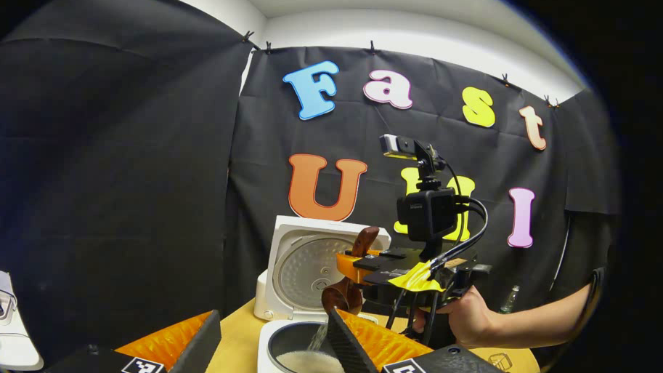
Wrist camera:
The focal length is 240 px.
What depth does the camera see the surface at x=132, y=205 at? Answer: ~516 millimetres
At what distance from the camera does the surface at x=105, y=270 appear? Answer: ~397 millimetres
Estimate the distance from the camera to the surface at x=240, y=97. Answer: ~951 millimetres
Which one is farther, camera-wise: the surface at x=356, y=326 or the surface at x=231, y=157? Answer: the surface at x=231, y=157
